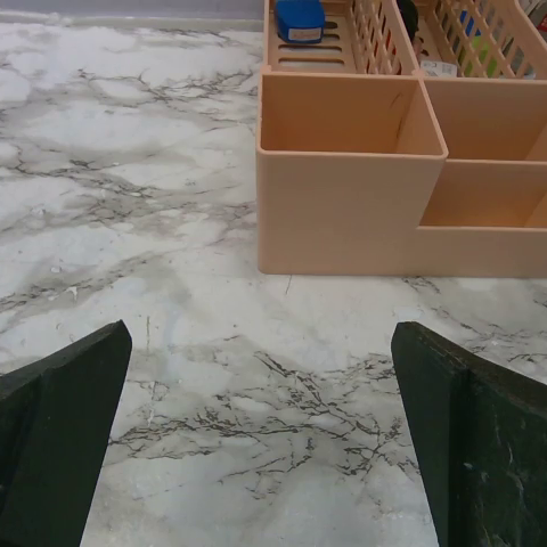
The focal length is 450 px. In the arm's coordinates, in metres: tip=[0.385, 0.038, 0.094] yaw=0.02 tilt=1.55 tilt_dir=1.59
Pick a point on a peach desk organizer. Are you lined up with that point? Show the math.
Peach desk organizer: pixel (499, 173)
Where the gripper would land, going straight down: (260, 419)
Error right in the image ≈ 0.125 m
Error up in the image ≈ 0.110 m
Image right, in the arm's axes = (cos(yaw), sin(yaw)) = (cos(0.02), sin(0.02)) = (1.000, 0.020)
Image up, in the arm's axes = (-sin(yaw), cos(yaw)) = (-0.020, 1.000)
Move = error right × image right + error up × image up = 0.125 × (1.000, 0.020) + 0.110 × (-0.020, 1.000) = (0.123, 0.113) m
Goal = tip + move = (0.385, 0.038) + (0.123, 0.113) = (0.508, 0.151) m
Distance to move = √(0.123² + 0.113²) = 0.167 m
Lined up (within 0.02 m)? 0.167 ≥ 0.02, so no
